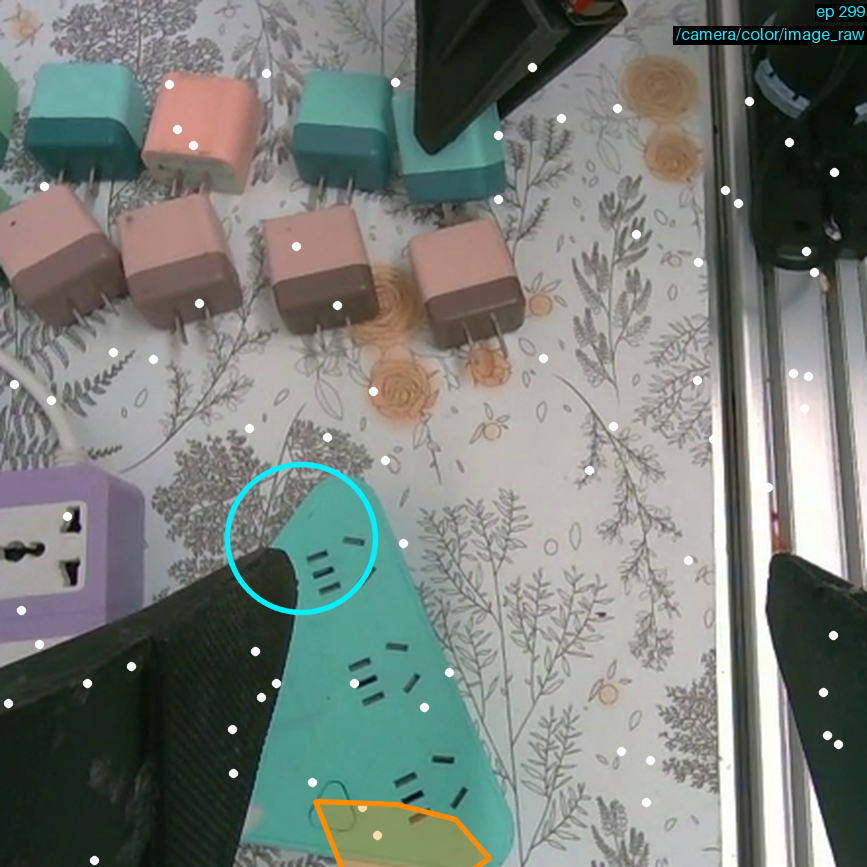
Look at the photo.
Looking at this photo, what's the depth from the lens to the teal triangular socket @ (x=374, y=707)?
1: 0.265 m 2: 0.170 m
1: 0.265 m
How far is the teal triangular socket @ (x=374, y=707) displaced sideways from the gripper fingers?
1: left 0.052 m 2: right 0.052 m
1: left 0.052 m
